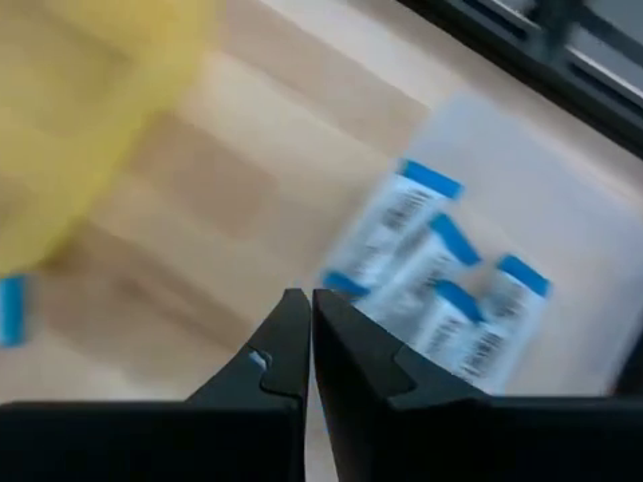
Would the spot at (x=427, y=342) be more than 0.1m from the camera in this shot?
yes

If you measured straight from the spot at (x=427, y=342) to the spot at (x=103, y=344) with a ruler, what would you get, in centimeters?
about 16.3cm

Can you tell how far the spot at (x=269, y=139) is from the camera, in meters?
about 0.246m

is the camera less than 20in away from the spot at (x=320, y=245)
yes

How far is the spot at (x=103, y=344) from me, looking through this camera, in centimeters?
about 20.9cm

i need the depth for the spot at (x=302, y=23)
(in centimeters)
about 26.2cm

